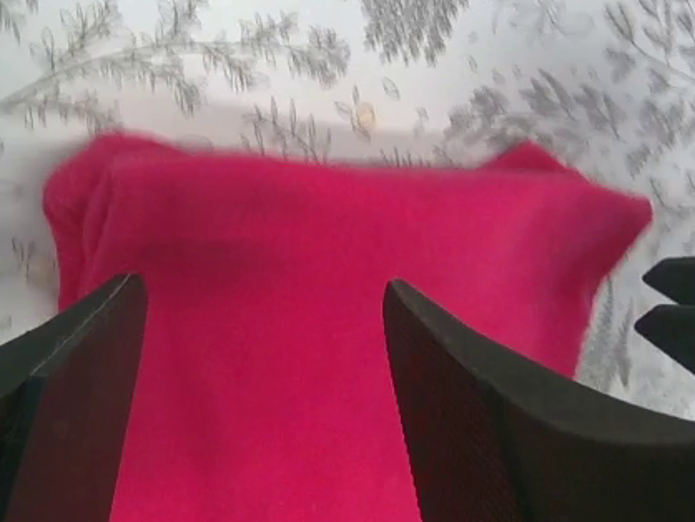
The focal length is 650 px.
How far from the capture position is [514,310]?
264 millimetres

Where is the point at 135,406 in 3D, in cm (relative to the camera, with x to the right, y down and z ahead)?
(-6.0, 4.1, 18.2)

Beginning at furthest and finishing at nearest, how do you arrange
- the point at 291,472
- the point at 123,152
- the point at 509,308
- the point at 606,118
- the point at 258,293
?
the point at 606,118 → the point at 509,308 → the point at 291,472 → the point at 258,293 → the point at 123,152

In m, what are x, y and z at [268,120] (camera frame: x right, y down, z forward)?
(-0.025, -0.045, 0.204)

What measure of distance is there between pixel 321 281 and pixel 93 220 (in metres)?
0.073

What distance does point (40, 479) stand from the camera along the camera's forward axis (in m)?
0.083

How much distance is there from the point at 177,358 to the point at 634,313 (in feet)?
0.843

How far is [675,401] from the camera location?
0.402 m

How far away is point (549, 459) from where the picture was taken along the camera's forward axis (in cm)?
6.7

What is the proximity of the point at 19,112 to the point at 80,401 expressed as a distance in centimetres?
9.5

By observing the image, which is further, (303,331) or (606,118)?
(606,118)

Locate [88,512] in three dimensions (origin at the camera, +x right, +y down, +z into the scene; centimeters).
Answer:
(-4.3, 4.2, 10.7)

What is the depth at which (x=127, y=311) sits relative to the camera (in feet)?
0.434

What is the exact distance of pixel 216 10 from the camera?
0.184 meters

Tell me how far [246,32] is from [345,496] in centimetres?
15.8

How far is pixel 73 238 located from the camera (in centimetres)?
16.8

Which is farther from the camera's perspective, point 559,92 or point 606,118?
point 606,118

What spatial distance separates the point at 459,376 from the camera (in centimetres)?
9.4

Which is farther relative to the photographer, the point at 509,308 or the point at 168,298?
the point at 509,308

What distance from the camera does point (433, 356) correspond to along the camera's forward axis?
0.356ft

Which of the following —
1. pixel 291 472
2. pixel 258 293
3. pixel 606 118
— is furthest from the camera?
pixel 606 118

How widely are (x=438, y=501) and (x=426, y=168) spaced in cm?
13.9

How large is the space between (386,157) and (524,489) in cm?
17.4
